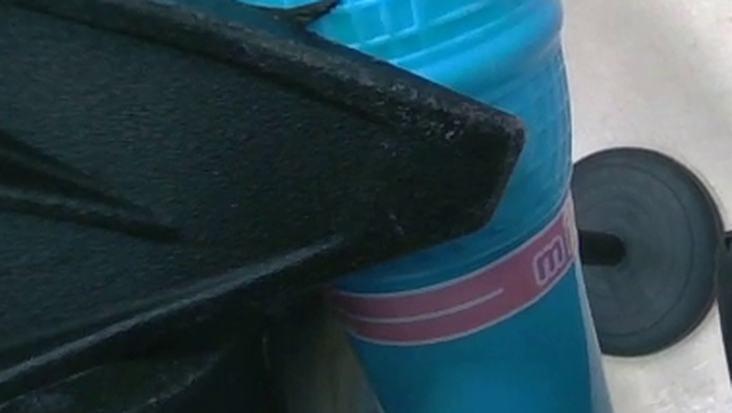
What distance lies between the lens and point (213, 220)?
0.089 meters

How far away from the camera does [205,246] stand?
0.090m

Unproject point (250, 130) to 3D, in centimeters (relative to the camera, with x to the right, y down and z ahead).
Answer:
(-1.1, -0.7, 8.4)

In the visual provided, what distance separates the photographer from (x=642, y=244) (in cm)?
41.6

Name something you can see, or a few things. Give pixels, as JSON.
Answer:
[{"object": "pink band", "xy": [452, 303]}]

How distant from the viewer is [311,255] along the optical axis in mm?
88

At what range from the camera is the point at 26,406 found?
8.2 centimetres

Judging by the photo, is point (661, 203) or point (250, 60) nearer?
point (250, 60)

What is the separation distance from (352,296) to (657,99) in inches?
14.20

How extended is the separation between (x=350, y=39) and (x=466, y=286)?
0.107 ft

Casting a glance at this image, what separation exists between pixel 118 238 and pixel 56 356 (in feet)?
0.047

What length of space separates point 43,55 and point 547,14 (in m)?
0.052

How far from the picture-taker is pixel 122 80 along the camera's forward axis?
0.084 meters

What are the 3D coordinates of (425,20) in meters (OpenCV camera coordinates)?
(0.006, -0.019, 0.088)

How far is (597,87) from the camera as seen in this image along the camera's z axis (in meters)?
0.452

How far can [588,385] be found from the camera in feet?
0.376

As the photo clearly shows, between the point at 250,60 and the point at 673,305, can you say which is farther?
the point at 673,305

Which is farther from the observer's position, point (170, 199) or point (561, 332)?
point (561, 332)
